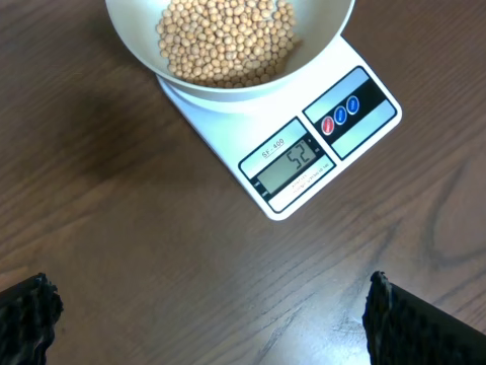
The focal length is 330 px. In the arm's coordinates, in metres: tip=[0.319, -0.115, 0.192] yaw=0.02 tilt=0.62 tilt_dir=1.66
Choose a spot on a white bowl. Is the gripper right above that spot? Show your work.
White bowl: pixel (323, 29)
Spot straight below the gripper: (223, 256)
Offset right in the image ≈ 0.072 m
Offset up in the image ≈ 0.166 m
Image right, in the arm's axes = (cos(yaw), sin(yaw)) = (cos(0.02), sin(0.02)) = (1.000, 0.020)
Image up, in the arm's axes = (-sin(yaw), cos(yaw)) = (-0.020, 1.000)
Move = offset right · image right + offset up · image up = 0.072 · (1.000, 0.020) + 0.166 · (-0.020, 1.000) = (0.069, 0.167) m
Goal = tip + move = (0.319, -0.115) + (0.069, 0.167) = (0.388, 0.052) m
Distance to move = √(0.069² + 0.167²) = 0.181 m
Lined up (within 0.02 m)? 0.181 ≥ 0.02, so no
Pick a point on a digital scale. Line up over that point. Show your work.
Digital scale: pixel (287, 137)
Spot straight below the gripper: (223, 256)
Offset right in the image ≈ 0.055 m
Offset up in the image ≈ 0.103 m
Image right, in the arm's axes = (cos(yaw), sin(yaw)) = (cos(0.02), sin(0.02)) = (1.000, 0.020)
Image up, in the arm's axes = (-sin(yaw), cos(yaw)) = (-0.020, 1.000)
Move = offset right · image right + offset up · image up = 0.055 · (1.000, 0.020) + 0.103 · (-0.020, 1.000) = (0.053, 0.104) m
Goal = tip + move = (0.319, -0.115) + (0.053, 0.104) = (0.372, -0.011) m
Distance to move = √(0.053² + 0.104²) = 0.117 m
Lined up before the move (within 0.02 m)? 0.117 ≥ 0.02, so no
